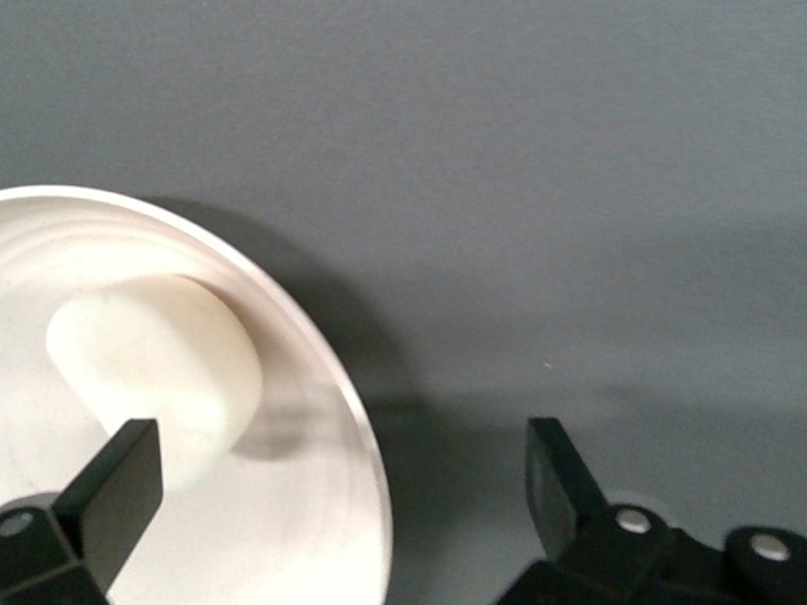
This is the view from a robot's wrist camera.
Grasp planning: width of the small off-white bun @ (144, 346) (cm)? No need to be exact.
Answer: Around 6 cm
